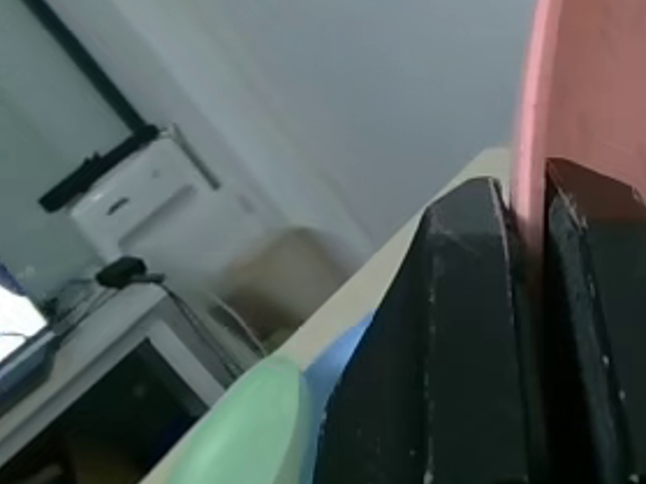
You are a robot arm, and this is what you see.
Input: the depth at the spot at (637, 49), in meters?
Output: About 0.108 m
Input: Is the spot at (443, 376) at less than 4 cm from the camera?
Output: Nope
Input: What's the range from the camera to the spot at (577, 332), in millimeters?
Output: About 71 mm
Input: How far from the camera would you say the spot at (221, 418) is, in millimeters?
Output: About 708 mm
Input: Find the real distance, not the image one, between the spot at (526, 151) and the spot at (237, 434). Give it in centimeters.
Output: About 63.1 cm
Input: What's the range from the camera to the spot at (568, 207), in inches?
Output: About 3.1 in
